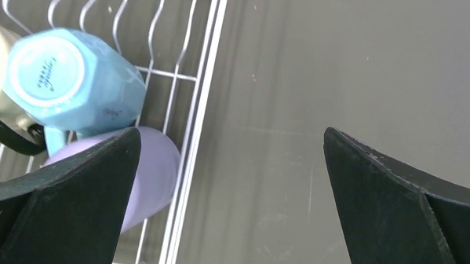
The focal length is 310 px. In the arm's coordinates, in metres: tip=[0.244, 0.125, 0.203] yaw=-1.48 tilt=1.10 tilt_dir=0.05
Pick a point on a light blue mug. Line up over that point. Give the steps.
Light blue mug: at (67, 78)
Where the gripper would land: (219, 149)
Offset right in the image ≈ -0.106 m
Offset up in the image ≈ 0.040 m
Image right, in the arm's axes = (cos(yaw), sin(yaw)) = (cos(-1.48), sin(-1.48)) = (0.091, -0.996)
Image up, in the arm's axes = (-sin(yaw), cos(yaw)) = (0.996, 0.091)
Move = offset right × image right + offset up × image up = -0.106 × (0.091, -0.996) + 0.040 × (0.996, 0.091) = (0.030, 0.109) m
Target = tip + move = (0.244, 0.125) + (0.030, 0.109) = (0.274, 0.234) m
Distance to move = √(0.030² + 0.109²) = 0.113 m
Lined up to begin with (within 0.02 m)? 0.113 ≥ 0.02, so no
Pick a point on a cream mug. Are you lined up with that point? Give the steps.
Cream mug: at (9, 122)
Where the gripper would land: (219, 149)
Offset right in the image ≈ -0.167 m
Offset up in the image ≈ 0.015 m
Image right, in the arm's axes = (cos(yaw), sin(yaw)) = (cos(-1.48), sin(-1.48)) = (0.091, -0.996)
Image up, in the arm's axes = (-sin(yaw), cos(yaw)) = (0.996, 0.091)
Move = offset right × image right + offset up × image up = -0.167 × (0.091, -0.996) + 0.015 × (0.996, 0.091) = (0.000, 0.168) m
Target = tip + move = (0.244, 0.125) + (0.000, 0.168) = (0.244, 0.293) m
Distance to move = √(0.000² + 0.168²) = 0.168 m
Lined up (within 0.02 m)? 0.168 ≥ 0.02, so no
